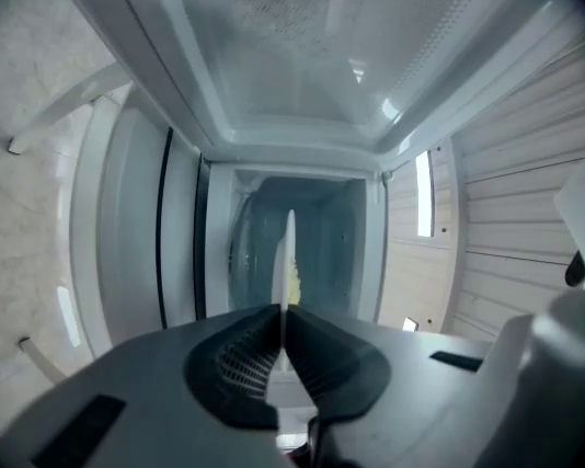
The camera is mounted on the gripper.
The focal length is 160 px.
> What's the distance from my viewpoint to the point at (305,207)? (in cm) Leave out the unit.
40.2
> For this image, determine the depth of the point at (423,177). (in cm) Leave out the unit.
135.0
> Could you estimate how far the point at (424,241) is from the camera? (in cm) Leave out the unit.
174.9
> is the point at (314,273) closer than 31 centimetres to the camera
nope
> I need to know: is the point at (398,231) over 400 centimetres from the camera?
nope
